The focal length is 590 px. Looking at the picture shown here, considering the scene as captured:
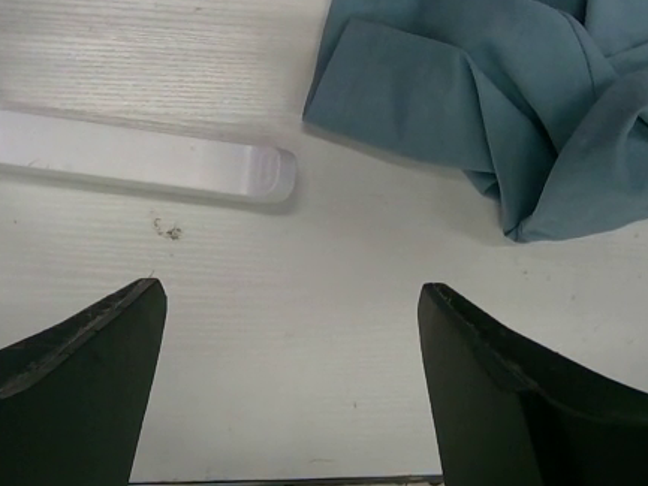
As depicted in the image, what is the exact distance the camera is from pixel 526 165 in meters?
0.327

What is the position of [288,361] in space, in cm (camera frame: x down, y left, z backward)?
(6.7, 2.1, -33.7)

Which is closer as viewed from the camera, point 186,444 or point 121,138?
point 121,138

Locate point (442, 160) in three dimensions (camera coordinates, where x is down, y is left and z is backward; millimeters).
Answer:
(-47, -67, -334)

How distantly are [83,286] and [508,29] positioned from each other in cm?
26.4

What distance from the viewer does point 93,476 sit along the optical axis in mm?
104

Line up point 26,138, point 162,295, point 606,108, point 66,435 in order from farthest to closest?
point 26,138
point 606,108
point 162,295
point 66,435

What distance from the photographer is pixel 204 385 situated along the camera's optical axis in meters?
0.329

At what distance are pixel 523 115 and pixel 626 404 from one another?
272mm

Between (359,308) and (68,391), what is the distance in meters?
0.259

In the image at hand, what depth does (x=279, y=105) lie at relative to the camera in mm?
337

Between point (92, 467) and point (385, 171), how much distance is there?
0.269 m

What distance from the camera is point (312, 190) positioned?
0.340 metres

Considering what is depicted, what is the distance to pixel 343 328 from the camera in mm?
343

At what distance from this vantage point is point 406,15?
337 mm

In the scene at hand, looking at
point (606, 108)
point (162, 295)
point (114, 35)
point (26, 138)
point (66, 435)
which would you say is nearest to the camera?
point (66, 435)

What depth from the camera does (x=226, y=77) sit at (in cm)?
33.3

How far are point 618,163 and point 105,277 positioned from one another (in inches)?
10.53

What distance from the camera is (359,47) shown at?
0.330m

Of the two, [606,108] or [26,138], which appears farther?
[26,138]

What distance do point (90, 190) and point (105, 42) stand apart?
8.4 centimetres

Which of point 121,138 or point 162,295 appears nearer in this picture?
point 162,295

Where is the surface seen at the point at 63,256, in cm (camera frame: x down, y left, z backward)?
(0.7, 14.3, -31.7)
